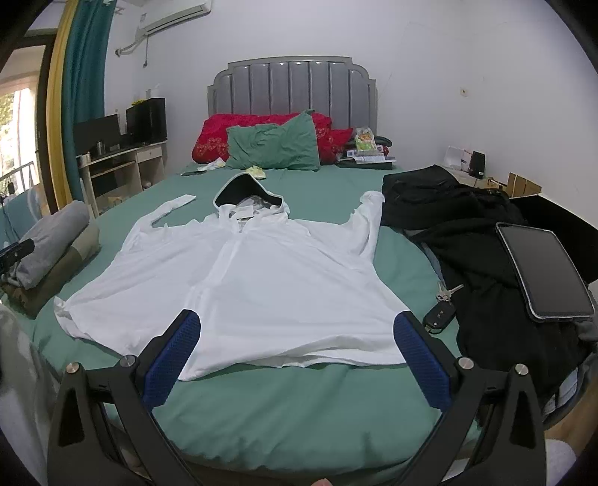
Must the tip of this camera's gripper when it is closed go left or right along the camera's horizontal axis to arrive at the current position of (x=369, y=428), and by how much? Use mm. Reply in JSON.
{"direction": "right", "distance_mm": 68}

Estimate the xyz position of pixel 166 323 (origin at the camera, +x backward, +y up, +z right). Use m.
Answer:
(-0.278, -0.105, -0.184)

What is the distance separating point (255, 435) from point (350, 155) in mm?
1405

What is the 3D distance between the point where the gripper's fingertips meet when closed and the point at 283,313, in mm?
188

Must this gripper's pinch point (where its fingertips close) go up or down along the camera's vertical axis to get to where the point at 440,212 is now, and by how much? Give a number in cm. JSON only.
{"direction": "up", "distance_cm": 11.3}

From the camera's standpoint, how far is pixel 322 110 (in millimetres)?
1600

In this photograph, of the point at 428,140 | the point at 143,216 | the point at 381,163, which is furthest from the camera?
the point at 428,140

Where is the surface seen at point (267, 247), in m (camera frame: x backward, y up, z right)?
(-0.464, 0.005, -0.058)

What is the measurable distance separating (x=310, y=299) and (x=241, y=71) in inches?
77.59

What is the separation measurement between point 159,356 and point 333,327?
23.9 centimetres

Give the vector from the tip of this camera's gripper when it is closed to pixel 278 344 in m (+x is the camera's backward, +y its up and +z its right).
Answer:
(-0.113, -0.070, -0.021)

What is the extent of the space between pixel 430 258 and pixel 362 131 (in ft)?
3.942

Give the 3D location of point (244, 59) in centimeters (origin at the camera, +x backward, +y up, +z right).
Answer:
(-141.5, 159.8, -43.5)

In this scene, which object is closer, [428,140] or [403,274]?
[403,274]

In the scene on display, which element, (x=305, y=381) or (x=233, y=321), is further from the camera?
(x=233, y=321)

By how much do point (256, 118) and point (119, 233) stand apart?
1307 mm

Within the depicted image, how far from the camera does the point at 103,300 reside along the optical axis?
11.98 inches

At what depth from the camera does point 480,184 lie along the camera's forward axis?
1416 mm

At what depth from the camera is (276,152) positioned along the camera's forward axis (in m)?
1.176

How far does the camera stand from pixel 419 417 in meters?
0.161

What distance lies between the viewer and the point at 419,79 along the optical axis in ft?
4.522

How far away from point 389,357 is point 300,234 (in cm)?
33.0

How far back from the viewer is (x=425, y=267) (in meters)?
0.393

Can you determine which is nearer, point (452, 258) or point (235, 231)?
point (452, 258)

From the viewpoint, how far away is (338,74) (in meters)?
1.421

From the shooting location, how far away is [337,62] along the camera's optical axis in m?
1.367

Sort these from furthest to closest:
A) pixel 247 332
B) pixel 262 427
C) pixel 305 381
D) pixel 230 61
1. pixel 230 61
2. pixel 247 332
3. pixel 305 381
4. pixel 262 427
